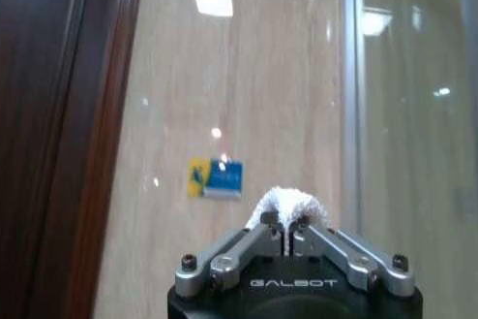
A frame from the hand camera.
physical length of the small yellow-and-blue sticker at (213, 178) = 11 centimetres
